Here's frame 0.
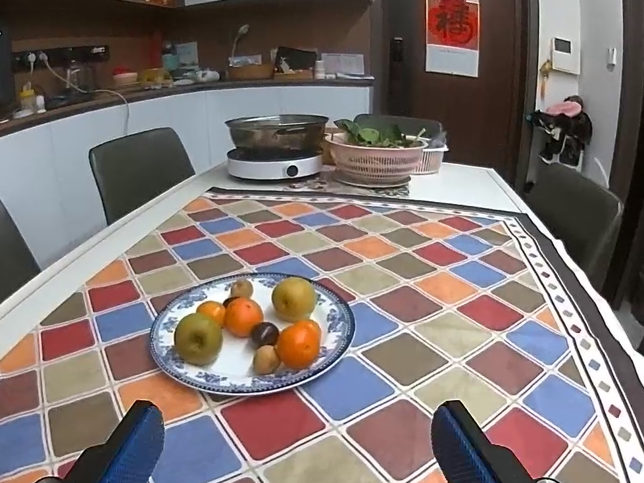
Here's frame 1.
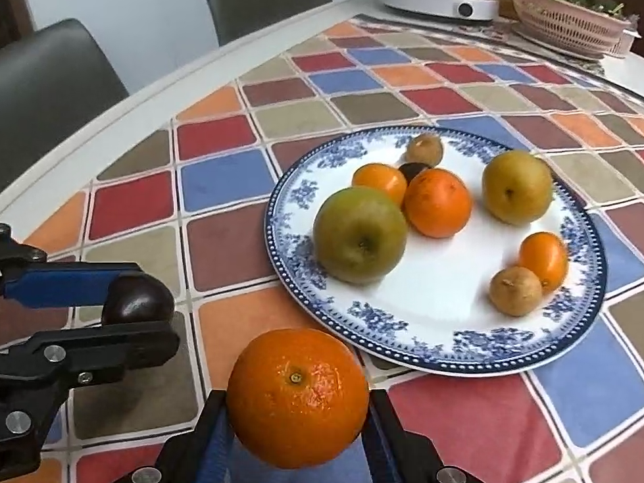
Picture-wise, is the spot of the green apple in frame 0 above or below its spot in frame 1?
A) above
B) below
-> B) below
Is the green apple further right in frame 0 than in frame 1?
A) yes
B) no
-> B) no
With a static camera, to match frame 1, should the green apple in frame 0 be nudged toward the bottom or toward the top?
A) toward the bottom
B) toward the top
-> B) toward the top
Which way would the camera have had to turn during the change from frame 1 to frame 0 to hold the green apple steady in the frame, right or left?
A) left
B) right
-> A) left
